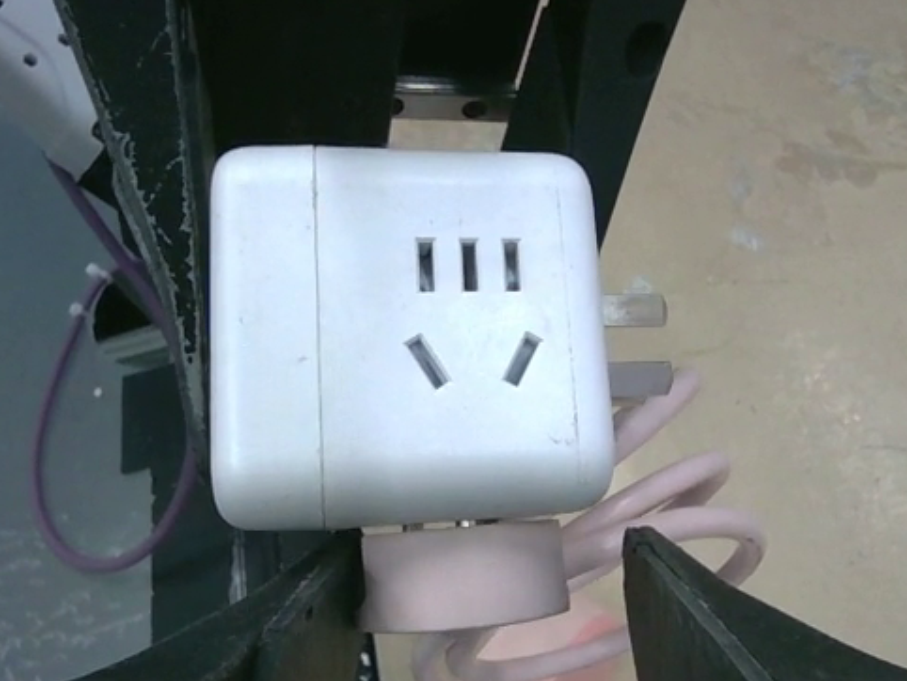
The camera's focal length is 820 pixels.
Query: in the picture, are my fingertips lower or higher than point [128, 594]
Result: higher
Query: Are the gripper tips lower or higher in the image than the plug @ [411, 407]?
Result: lower
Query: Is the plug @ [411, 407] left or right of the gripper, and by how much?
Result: left: 1.1 centimetres
